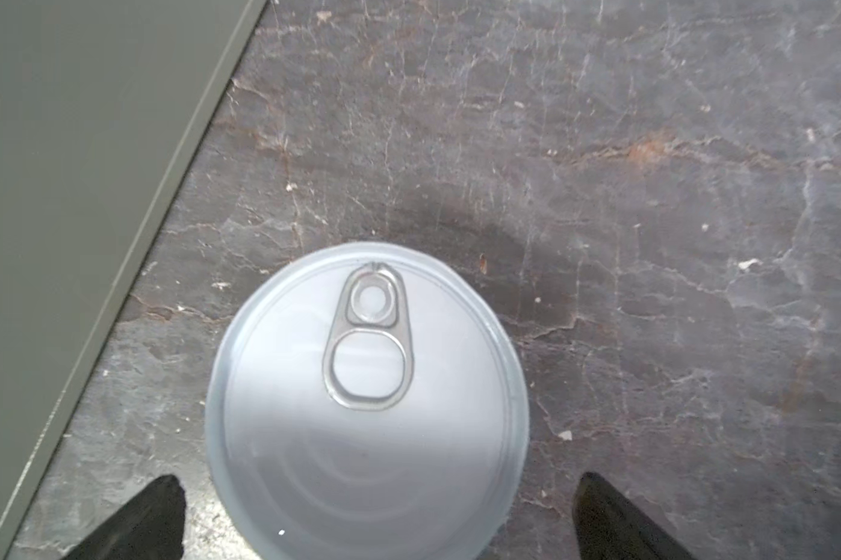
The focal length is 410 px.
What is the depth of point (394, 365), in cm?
9.7
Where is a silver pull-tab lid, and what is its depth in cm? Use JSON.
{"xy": [370, 337], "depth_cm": 9.9}
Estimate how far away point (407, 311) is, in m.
0.099
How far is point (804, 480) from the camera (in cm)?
14.1
